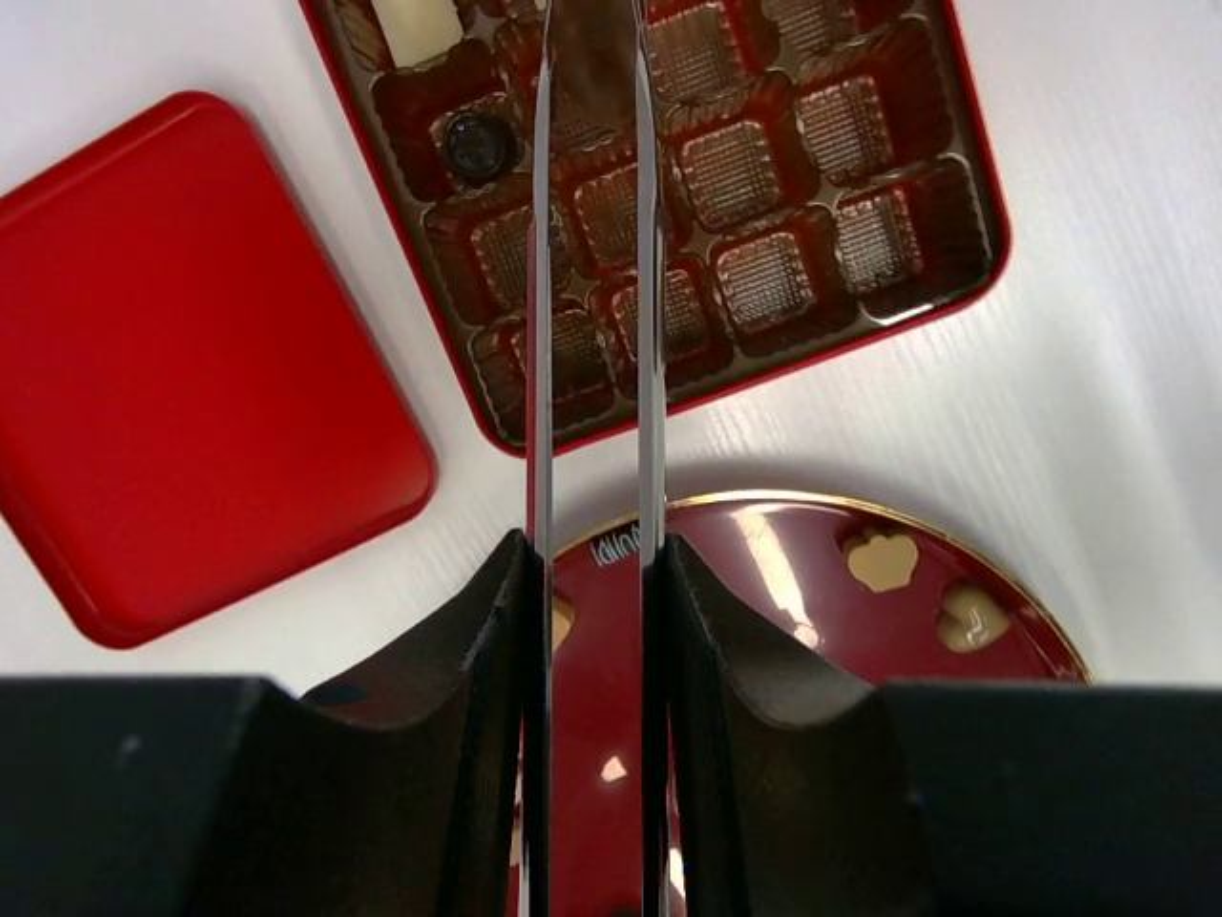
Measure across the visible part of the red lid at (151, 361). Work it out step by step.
Actual span ≈ 19.1 cm
Opposite edges: (48, 170), (271, 584)
Span in the image = √((271 - 48)² + (584 - 170)²) = 470 px
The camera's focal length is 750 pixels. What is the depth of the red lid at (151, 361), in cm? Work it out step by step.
Distance = focal length · actual span / span in the image = 750 · 19.1 / 470 = 30.5 cm
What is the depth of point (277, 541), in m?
0.332
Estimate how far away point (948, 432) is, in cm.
30.3
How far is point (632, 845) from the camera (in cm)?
35.6
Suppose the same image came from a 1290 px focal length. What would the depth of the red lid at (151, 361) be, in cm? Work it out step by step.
Distance = focal length · actual span / span in the image = 1290 · 19.1 / 470 = 52.4 cm
